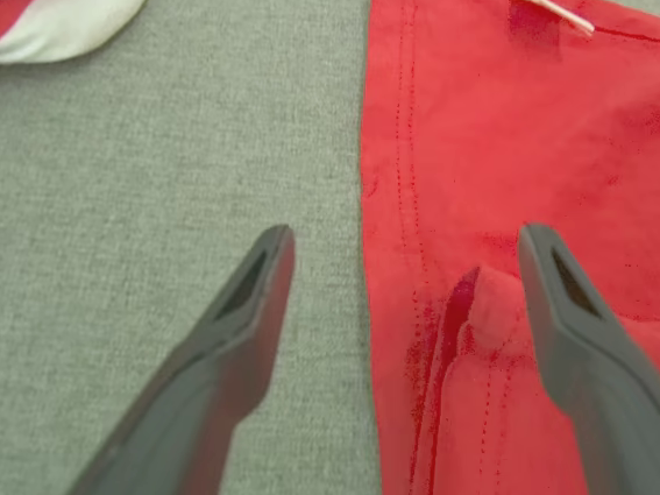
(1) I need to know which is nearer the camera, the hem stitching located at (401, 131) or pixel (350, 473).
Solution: Pixel (350, 473) is closer.
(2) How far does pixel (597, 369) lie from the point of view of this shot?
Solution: Estimated at 75 millimetres.
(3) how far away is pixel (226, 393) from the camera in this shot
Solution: 79 millimetres, roughly.
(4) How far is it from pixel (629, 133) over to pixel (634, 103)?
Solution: It comes to 13 millimetres.
